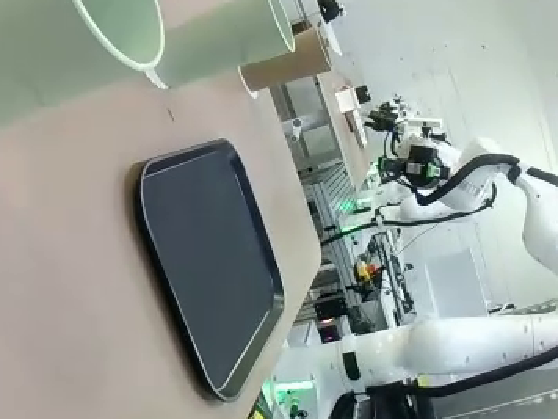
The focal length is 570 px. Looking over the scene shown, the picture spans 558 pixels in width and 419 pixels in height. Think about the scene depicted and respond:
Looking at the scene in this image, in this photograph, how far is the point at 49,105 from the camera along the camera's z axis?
0.251 meters

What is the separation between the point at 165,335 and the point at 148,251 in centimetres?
8.2

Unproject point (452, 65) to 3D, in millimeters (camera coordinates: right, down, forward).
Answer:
(1231, -1045, 3863)

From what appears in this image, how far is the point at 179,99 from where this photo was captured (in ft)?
2.418

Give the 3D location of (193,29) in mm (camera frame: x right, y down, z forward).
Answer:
(-98, -212, 640)

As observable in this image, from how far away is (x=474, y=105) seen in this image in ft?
12.842

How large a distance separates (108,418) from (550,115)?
161.63 inches

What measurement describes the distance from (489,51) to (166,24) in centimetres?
353.9

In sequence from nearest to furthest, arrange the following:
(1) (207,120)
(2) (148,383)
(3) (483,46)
(2) (148,383), (1) (207,120), (3) (483,46)

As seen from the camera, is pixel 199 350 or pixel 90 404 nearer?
pixel 90 404

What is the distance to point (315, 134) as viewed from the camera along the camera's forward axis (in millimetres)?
3191

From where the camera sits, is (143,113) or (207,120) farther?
(207,120)

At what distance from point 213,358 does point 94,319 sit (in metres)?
0.210

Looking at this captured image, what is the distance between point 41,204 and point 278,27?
1.147 ft

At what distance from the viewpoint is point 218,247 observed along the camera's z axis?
2.338 feet

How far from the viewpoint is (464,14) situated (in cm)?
371.6

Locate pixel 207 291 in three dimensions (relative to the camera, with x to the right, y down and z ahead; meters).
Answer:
(-0.081, 0.092, 0.636)

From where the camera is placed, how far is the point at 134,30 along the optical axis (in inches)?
10.65

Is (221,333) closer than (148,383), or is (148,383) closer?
(148,383)

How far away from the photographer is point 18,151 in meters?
0.379

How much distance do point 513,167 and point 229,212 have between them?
1.954 ft

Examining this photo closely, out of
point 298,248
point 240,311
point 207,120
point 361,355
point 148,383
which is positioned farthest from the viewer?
point 298,248

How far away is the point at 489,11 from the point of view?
12.027ft
